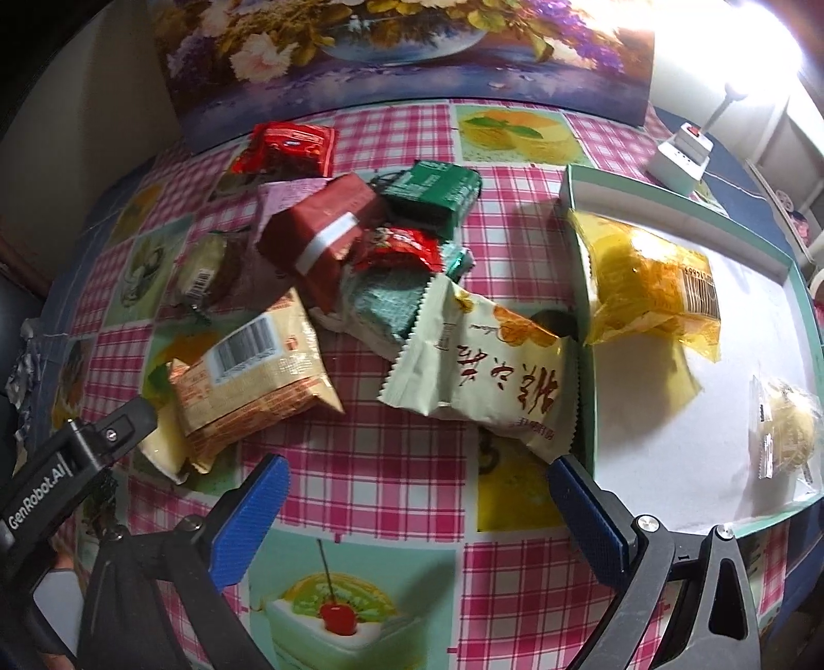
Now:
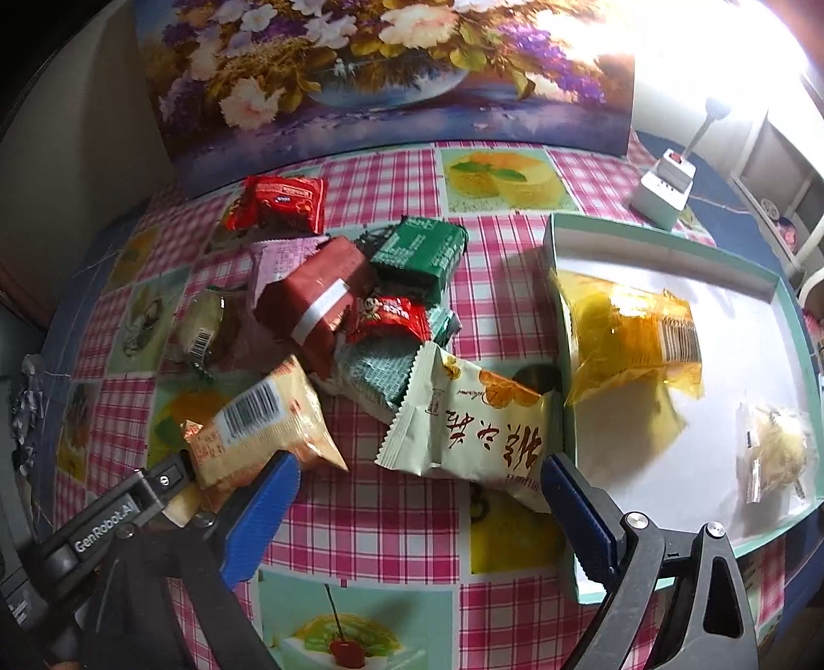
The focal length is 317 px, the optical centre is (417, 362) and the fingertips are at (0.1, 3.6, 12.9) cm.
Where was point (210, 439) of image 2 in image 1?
[197, 379]
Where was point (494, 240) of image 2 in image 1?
[508, 189]
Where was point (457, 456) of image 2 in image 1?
[468, 395]
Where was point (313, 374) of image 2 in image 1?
[316, 309]
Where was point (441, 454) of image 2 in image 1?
[450, 392]
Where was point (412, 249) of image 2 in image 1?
[426, 186]
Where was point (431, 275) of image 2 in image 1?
[445, 208]
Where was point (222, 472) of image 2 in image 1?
[209, 416]
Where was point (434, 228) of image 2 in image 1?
[449, 170]
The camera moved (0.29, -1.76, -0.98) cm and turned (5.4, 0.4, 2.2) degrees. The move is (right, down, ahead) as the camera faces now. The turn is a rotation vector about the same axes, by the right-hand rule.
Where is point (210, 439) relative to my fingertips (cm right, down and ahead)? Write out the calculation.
Same point in image 1: (197, 379)
Lens distortion: too large to triangulate
Depth by eye ≈ 13.4 cm
Right of the camera ≈ -10.6 cm
Down from the camera ≈ 3.9 cm
Offset = (right, down, depth) − fingertips = (-10.6, 3.9, 13.4) − (0.1, 3.6, 12.9) = (-10.7, 0.3, 0.5) cm
Would the fingertips close on that exact spot? no
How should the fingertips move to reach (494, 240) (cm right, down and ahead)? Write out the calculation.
Same point in image 1: (508, 189)
Lens distortion: too large to triangulate
Depth by eye ≈ 21.5 cm
Right of the camera ≈ 5.6 cm
Down from the camera ≈ -9.0 cm
Offset = (right, down, depth) − fingertips = (5.6, -9.0, 21.5) − (0.1, 3.6, 12.9) = (5.5, -12.6, 8.6) cm
Would the fingertips close on that exact spot? no
